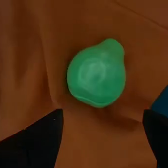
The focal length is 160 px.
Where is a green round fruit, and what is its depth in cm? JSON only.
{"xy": [96, 74], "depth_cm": 12.0}
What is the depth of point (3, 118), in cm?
15.8
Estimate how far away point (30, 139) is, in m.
0.07
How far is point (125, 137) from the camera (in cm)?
16.8
